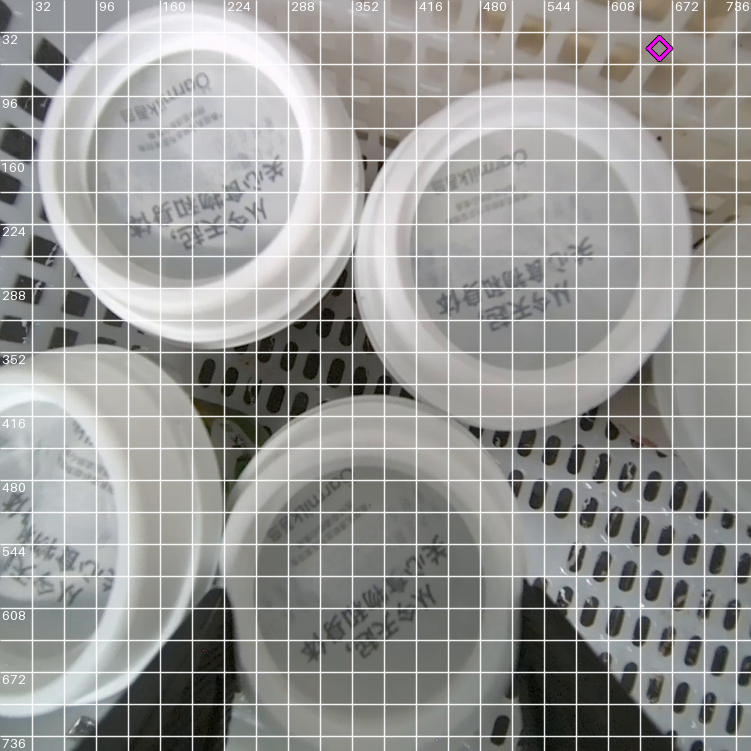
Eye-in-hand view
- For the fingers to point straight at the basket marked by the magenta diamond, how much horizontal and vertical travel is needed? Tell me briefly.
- Roughly 0.063 meters to the right and 0.100 meters up.
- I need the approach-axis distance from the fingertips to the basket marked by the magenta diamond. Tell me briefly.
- It's 0.058 meters.
